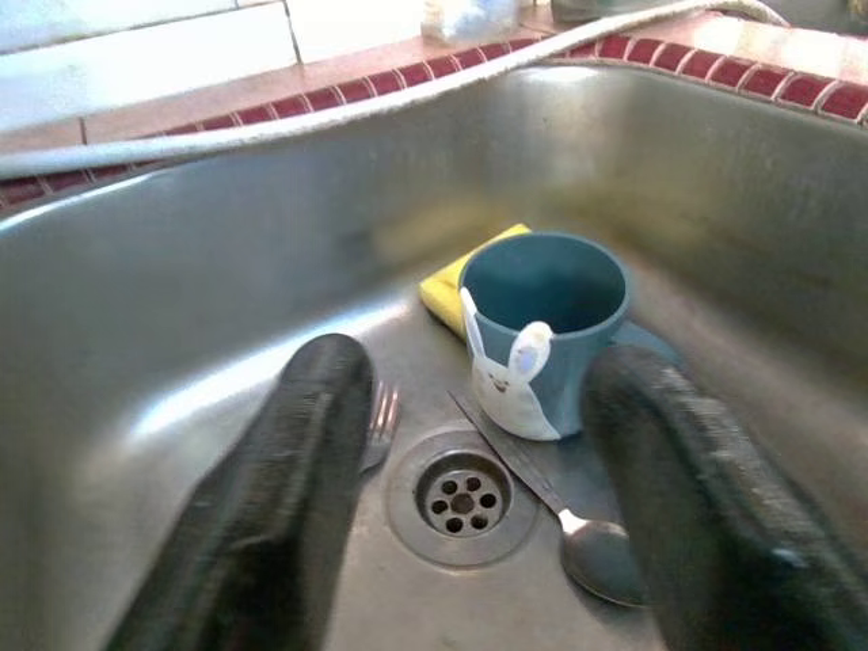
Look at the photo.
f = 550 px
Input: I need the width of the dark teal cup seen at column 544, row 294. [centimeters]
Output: 7.2 cm
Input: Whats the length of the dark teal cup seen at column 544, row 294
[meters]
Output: 0.107 m
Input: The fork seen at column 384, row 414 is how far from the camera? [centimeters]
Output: 33.1 cm
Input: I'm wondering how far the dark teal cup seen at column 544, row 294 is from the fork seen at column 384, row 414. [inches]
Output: 4.7 in
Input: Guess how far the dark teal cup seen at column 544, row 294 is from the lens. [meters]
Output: 0.301 m
